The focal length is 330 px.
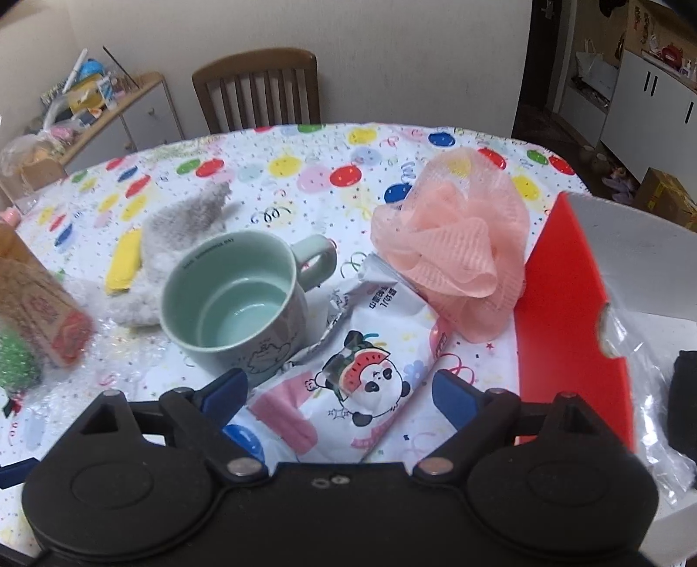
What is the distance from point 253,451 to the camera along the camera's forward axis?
0.184m

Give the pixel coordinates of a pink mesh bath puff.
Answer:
(453, 244)

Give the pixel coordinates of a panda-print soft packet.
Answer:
(362, 371)

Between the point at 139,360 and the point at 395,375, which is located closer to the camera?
the point at 395,375

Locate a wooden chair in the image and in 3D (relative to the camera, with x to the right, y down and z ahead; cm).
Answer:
(257, 87), at (-28.0, -69.5, 89.0)

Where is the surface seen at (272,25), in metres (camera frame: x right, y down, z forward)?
(-0.214, -0.837, 0.719)

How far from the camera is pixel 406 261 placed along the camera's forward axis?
193 millimetres

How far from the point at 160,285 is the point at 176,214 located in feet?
0.258

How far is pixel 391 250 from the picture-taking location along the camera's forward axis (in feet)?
0.662

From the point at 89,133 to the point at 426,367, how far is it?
0.934 m

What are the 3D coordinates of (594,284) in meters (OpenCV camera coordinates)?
(0.119, -0.006, 0.120)

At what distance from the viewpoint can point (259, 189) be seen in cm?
34.0

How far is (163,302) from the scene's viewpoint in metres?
0.169

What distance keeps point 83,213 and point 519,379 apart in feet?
1.914

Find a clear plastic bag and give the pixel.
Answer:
(645,362)

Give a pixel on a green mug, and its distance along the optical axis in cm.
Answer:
(235, 310), 22.8 cm

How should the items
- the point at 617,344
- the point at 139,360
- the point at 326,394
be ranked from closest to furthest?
the point at 617,344
the point at 326,394
the point at 139,360

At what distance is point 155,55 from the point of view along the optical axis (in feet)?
2.428

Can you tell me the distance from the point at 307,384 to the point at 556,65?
301.2 cm

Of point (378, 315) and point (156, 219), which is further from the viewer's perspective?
point (156, 219)

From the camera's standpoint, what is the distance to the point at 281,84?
0.860m

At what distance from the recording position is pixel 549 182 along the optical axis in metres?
0.326

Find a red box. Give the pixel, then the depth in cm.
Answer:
[571, 305], 14.1 cm
